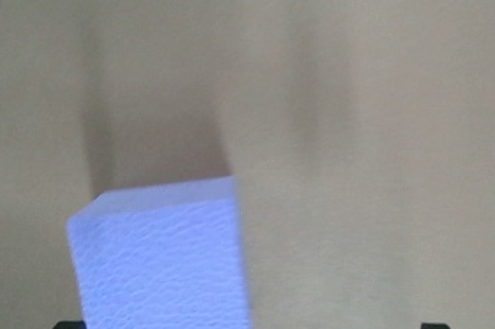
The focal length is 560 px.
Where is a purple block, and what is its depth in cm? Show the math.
Position in the image: (158, 259)
Edge pixels: (80, 288), (242, 268)
Size in pixels = √((242 − 80)² + (288 − 268)²) = 163 px
True size ≈ 5.4 cm
Distance = focal length × true size / size in pixels = 560 × 5.4 / 163 = 18.6 cm
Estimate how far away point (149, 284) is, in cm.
18.8
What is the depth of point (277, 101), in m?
0.257
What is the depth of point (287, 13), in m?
0.254
